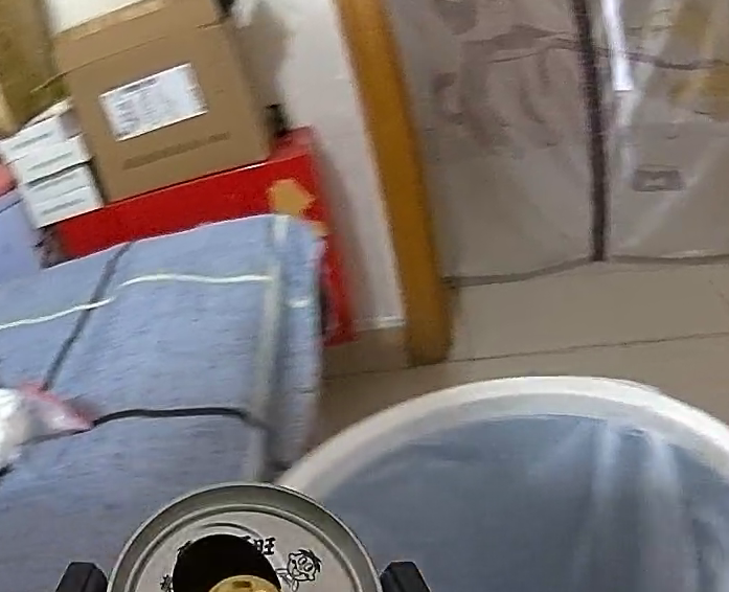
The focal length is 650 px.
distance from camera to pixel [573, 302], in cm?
Approximately 132.6 centimetres.

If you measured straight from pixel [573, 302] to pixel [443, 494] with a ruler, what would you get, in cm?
Estimated: 110.5 centimetres.

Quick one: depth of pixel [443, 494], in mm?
About 303 millimetres from the camera.

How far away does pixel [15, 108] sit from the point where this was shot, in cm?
About 81.0 centimetres.

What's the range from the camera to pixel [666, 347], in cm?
Pixel [666, 347] sits about 115.0 centimetres away.

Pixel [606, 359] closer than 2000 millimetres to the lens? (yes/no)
Yes

